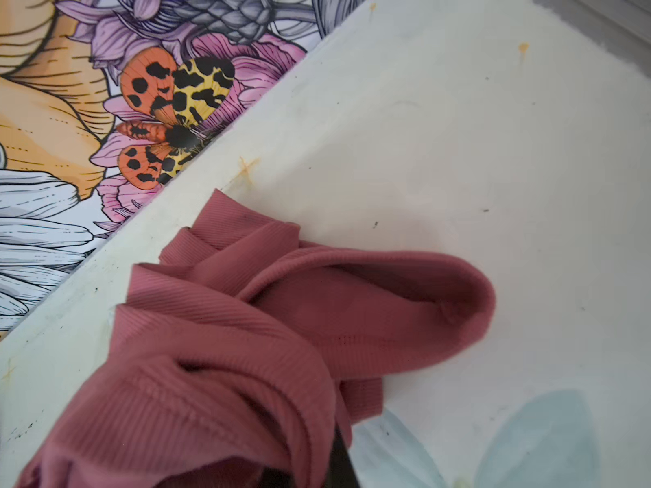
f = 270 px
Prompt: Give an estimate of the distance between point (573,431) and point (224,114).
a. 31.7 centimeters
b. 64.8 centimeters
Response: a

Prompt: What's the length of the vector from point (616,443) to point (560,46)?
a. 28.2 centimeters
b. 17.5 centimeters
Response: b

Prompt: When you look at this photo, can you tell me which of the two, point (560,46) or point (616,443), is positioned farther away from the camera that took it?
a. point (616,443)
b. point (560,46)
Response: b

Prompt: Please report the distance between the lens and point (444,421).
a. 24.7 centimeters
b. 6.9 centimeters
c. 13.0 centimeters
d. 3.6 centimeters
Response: c

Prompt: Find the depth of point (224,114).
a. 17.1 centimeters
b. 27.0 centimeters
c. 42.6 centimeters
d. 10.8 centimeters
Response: b

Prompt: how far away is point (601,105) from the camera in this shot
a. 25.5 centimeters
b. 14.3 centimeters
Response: b

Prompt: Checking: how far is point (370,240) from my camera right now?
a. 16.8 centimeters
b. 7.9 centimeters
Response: a

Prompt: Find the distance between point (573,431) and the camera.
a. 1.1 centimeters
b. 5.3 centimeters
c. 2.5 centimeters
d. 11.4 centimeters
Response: d

